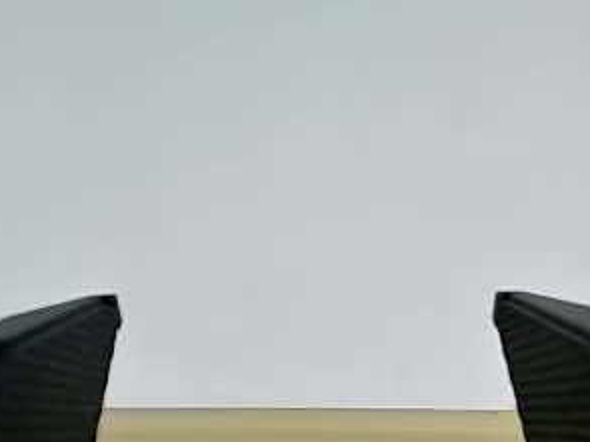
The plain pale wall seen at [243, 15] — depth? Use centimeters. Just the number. 60.0
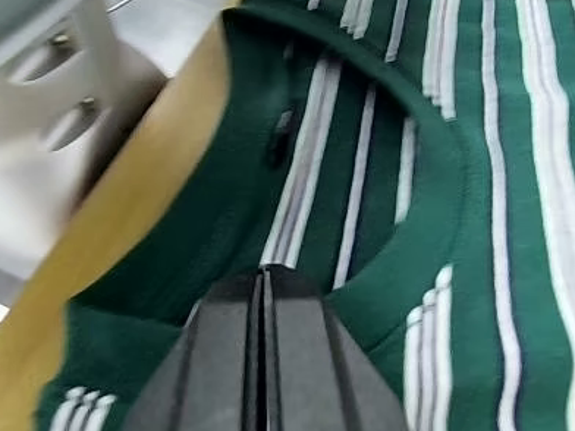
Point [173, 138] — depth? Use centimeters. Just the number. 14.8
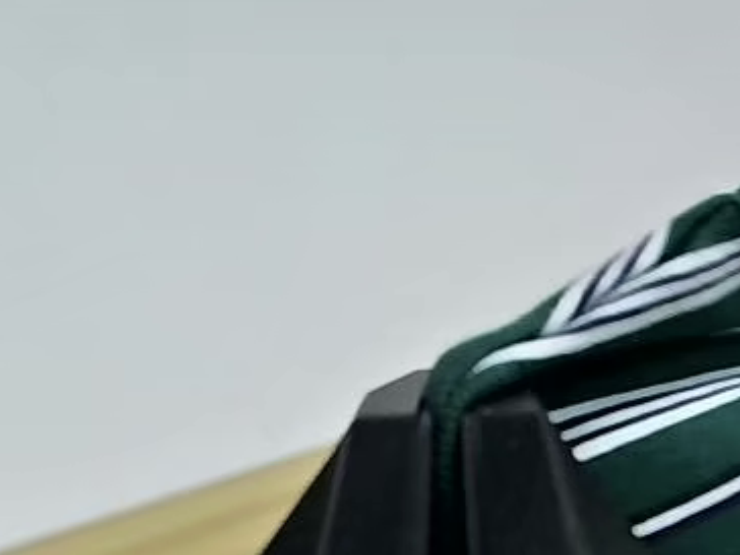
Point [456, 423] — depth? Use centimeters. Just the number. 7.2
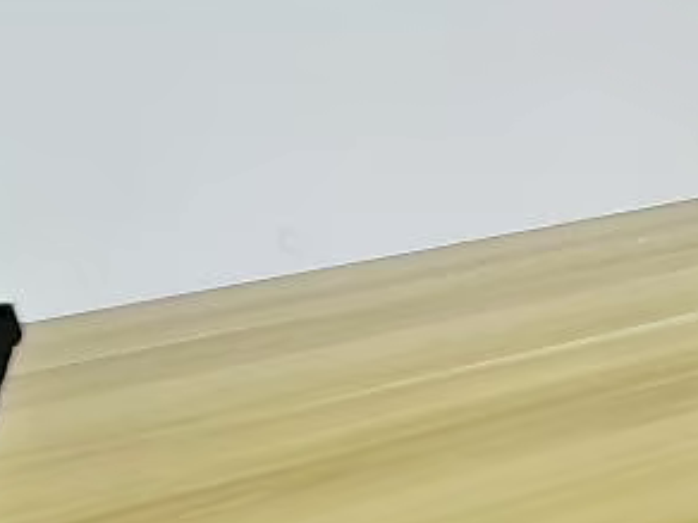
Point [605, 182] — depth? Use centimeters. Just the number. 80.1
